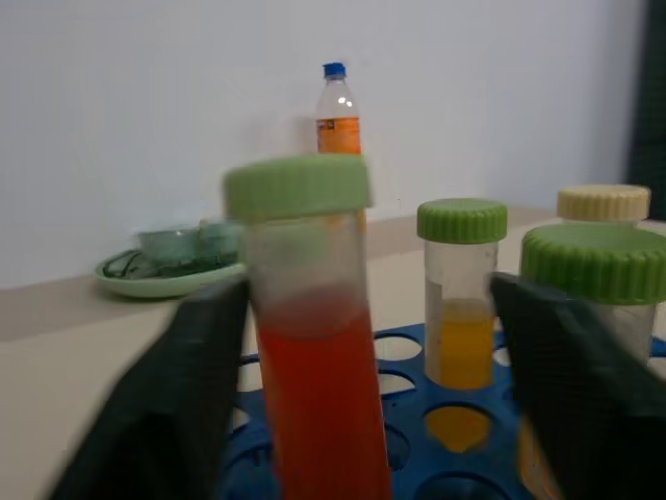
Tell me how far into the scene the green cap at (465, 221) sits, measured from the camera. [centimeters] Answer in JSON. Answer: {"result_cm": 15.0}
